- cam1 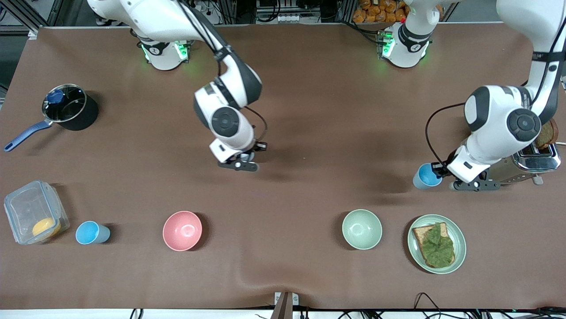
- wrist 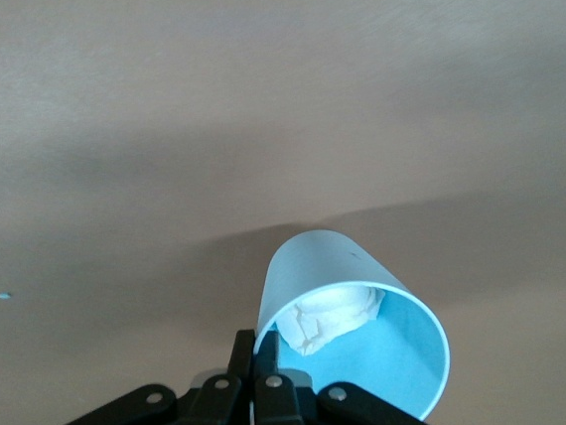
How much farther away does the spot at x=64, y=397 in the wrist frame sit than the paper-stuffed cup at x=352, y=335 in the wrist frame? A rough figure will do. 3 in
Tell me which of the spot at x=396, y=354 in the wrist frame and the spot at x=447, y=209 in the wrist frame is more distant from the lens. The spot at x=447, y=209 in the wrist frame
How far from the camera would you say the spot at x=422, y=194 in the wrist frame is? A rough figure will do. 9 in
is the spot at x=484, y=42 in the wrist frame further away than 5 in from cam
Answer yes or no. Yes
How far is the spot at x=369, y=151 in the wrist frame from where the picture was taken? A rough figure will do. 9 in
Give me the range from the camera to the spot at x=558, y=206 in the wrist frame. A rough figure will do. 9 in
